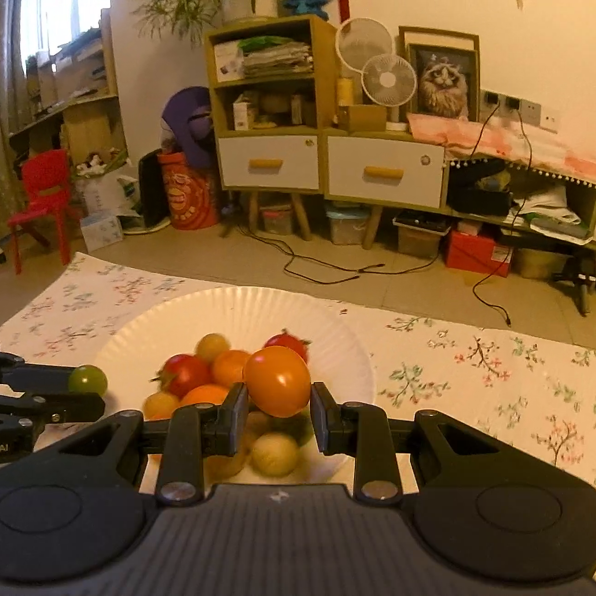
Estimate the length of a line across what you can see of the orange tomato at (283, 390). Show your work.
Real size ≈ 3.1 cm
Endpoints: (260, 349), (296, 413)
Size in pixels = √((296 − 260)² + (413 − 349)²) = 73 px
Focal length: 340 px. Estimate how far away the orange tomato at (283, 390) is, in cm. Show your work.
Depth = focal length × real size ÷ size in pixels = 340 × 3.1 ÷ 73 = 14.4 cm
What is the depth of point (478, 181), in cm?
82.0
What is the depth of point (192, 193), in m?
1.323
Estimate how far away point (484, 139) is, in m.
0.775
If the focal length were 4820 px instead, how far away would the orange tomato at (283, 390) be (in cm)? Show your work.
Depth = focal length × real size ÷ size in pixels = 4820 × 3.1 ÷ 73 = 204.7 cm
